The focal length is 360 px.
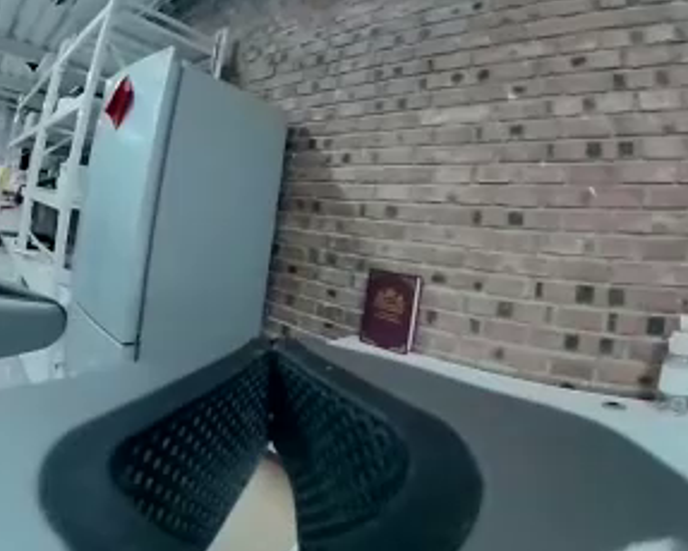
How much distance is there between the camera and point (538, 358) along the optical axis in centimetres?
92.1

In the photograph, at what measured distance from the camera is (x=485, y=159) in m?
0.956

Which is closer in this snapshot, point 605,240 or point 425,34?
point 605,240

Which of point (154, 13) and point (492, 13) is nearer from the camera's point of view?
point (492, 13)

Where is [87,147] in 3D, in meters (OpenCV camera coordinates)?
(-1.030, -0.465, 1.156)

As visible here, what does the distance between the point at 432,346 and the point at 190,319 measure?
0.707 m

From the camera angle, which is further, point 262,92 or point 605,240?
point 262,92

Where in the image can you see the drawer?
(252, 525)

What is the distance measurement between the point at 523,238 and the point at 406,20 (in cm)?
79.8

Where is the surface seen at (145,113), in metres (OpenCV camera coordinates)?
(-0.552, -0.429, 0.829)

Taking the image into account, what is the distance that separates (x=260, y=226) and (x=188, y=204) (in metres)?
0.317

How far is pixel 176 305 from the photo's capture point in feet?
3.288

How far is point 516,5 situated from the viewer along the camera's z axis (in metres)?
0.837

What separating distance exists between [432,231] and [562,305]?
392 mm

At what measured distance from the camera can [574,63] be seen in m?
0.791

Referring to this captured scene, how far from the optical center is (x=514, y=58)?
0.872 m

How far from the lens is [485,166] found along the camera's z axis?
958mm

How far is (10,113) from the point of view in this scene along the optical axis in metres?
3.143
